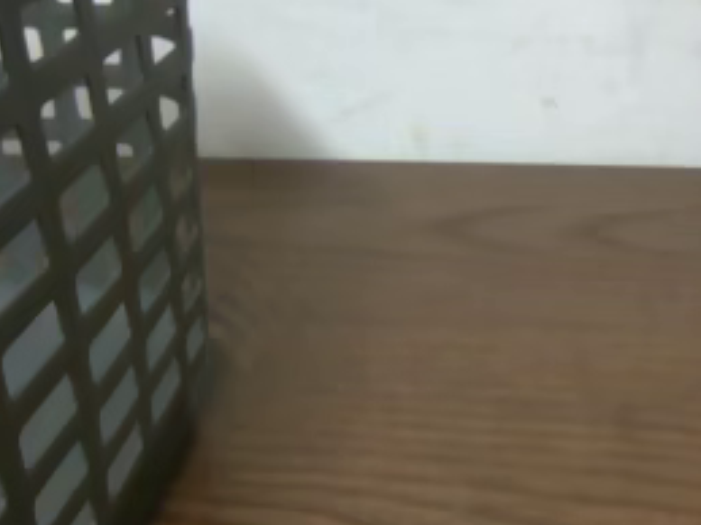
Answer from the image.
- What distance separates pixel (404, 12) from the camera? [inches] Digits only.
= 22.0
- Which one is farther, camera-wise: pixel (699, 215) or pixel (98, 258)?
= pixel (699, 215)
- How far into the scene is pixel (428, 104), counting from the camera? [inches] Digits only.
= 23.0
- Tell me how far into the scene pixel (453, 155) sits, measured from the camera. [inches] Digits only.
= 23.7
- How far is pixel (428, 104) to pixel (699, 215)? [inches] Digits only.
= 7.5
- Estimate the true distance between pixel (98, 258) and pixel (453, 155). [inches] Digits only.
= 14.6
